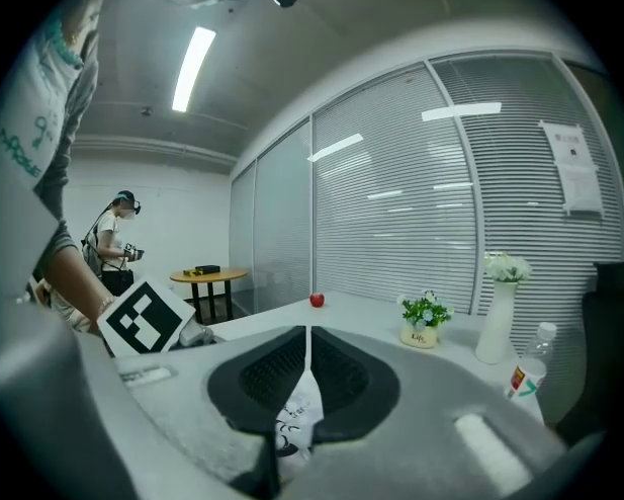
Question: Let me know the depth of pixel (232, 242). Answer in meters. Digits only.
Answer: 2.71

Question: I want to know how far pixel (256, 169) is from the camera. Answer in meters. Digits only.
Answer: 2.04

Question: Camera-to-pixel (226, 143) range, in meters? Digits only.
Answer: 2.70

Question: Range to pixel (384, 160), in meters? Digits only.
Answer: 0.86

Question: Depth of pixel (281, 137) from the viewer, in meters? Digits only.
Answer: 1.60

